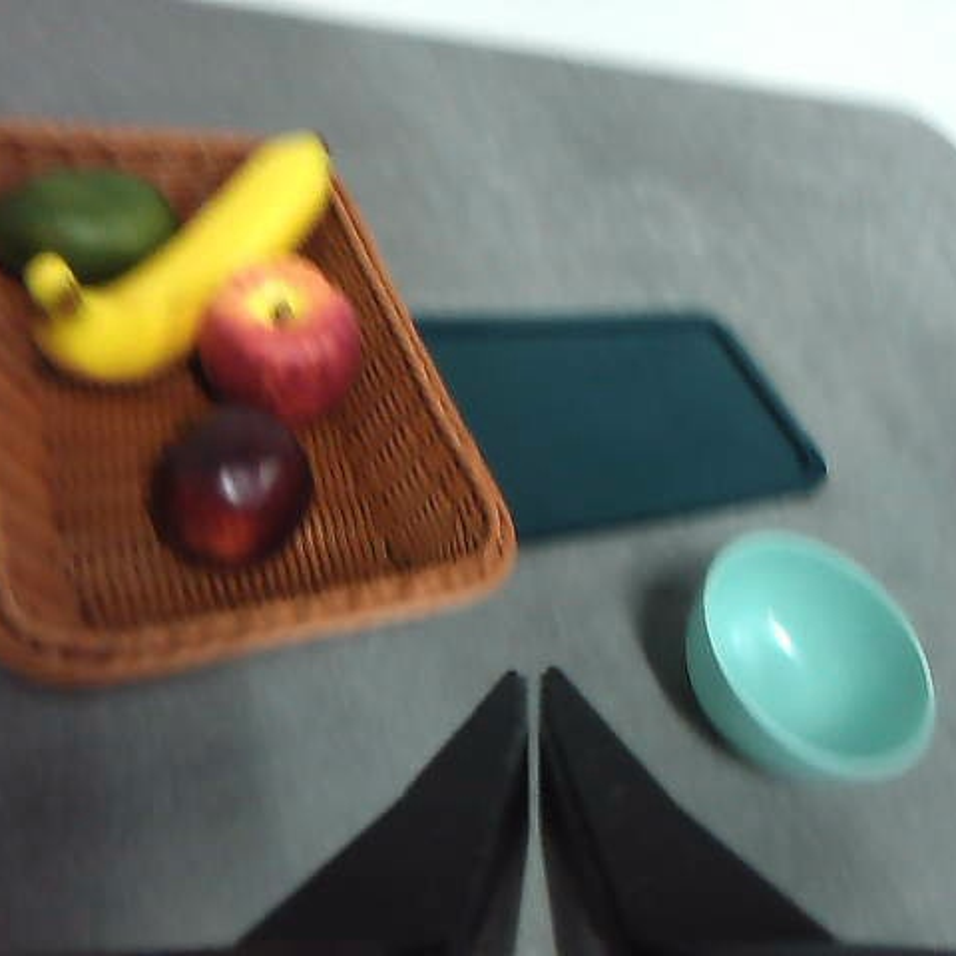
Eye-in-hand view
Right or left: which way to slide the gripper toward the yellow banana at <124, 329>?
left
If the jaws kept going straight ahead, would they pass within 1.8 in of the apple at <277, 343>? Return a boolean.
false
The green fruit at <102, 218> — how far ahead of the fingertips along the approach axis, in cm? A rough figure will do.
approx. 32 cm
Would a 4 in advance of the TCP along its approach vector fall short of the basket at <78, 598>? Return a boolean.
true
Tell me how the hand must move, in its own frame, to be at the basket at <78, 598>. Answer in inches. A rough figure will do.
7 in left; 4 in down; 8 in forward
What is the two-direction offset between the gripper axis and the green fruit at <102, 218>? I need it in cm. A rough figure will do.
20 cm left; 4 cm up
